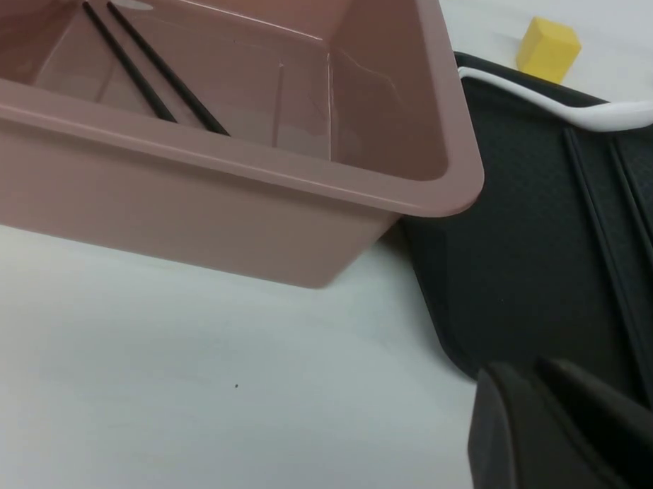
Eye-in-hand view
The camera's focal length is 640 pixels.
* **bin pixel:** [178, 148]
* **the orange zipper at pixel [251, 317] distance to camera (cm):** Not found.
